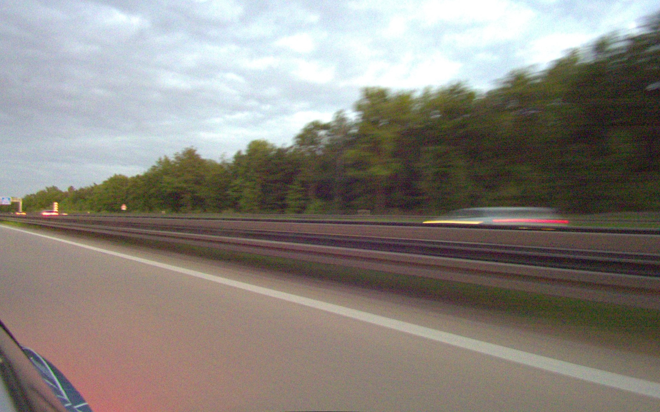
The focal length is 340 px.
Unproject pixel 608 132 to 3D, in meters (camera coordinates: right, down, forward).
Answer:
(26.63, -6.63, 32.21)

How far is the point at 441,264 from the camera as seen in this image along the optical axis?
9.23 meters

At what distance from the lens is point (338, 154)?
5580 cm

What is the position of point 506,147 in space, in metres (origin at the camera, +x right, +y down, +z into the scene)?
(19.65, -6.01, 37.20)

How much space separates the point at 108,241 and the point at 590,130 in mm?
40501

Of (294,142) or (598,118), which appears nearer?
(598,118)

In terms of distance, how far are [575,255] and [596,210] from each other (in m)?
33.2

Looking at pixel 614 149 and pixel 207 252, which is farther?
pixel 614 149

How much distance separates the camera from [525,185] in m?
35.9

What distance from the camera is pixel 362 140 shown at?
49.1 m

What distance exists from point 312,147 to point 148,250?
4908 cm

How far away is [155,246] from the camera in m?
13.0

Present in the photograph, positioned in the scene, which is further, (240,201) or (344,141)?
(240,201)

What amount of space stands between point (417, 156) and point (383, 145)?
518 cm

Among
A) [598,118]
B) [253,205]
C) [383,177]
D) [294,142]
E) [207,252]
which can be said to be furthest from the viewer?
[253,205]

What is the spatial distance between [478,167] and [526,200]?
735 centimetres

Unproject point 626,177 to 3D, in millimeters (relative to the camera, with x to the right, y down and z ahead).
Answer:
(24738, -2197, 28154)

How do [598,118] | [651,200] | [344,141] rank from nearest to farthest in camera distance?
[651,200] < [598,118] < [344,141]

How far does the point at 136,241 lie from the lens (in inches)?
560

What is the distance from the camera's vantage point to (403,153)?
59383mm

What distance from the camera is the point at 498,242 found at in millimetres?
4555

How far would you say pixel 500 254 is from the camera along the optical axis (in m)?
6.29

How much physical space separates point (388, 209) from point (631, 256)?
4493 cm
